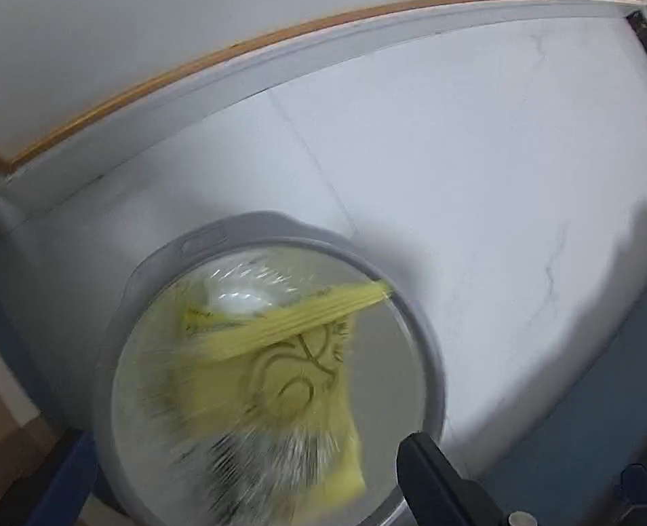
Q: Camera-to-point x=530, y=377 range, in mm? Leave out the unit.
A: 518
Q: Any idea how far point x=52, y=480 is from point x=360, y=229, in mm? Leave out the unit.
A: 427
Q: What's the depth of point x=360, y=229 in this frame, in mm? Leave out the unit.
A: 475
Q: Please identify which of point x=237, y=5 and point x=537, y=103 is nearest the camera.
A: point x=237, y=5
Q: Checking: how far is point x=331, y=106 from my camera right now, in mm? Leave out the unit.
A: 482
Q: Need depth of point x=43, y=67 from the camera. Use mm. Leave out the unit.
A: 195
